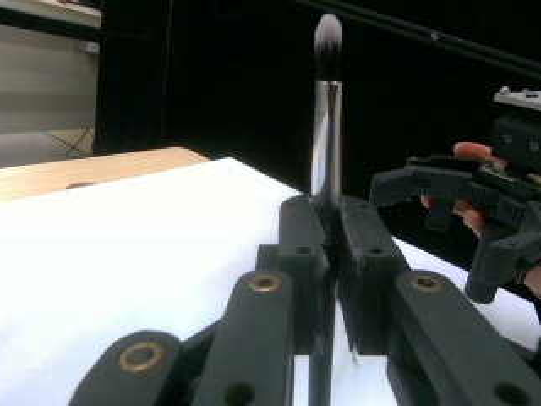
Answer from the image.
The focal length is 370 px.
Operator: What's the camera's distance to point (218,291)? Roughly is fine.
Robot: ~31 cm
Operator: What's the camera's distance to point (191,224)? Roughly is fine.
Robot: ~40 cm
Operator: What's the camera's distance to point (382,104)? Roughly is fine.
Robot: ~110 cm
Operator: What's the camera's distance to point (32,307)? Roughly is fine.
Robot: ~24 cm
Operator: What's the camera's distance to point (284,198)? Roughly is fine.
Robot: ~54 cm
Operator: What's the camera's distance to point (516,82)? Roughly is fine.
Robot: ~92 cm
